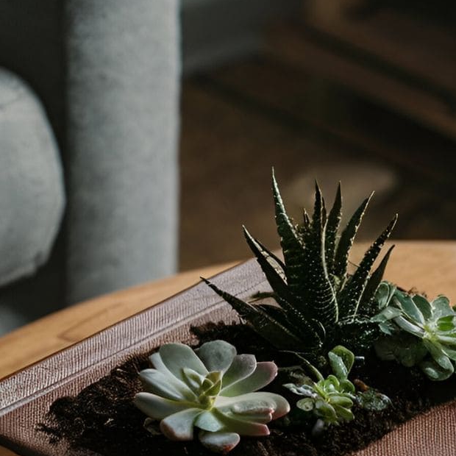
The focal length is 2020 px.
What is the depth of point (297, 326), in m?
0.997
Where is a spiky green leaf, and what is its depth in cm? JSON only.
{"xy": [332, 232], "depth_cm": 102.8}
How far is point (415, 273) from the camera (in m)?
1.252
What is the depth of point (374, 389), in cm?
98.0
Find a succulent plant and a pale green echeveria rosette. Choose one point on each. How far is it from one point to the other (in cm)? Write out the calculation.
Succulent plant: at (315, 282), depth ≈ 98.8 cm
Pale green echeveria rosette: at (209, 394), depth ≈ 93.5 cm
Offset in the image plane ≈ 7.5 cm
Depth offset = 98.8 - 93.5 = 5.3 cm
Total distance = √(offset in the image plane² + depth offset²) = √(7.5² + 5.3²) = 9.2 cm
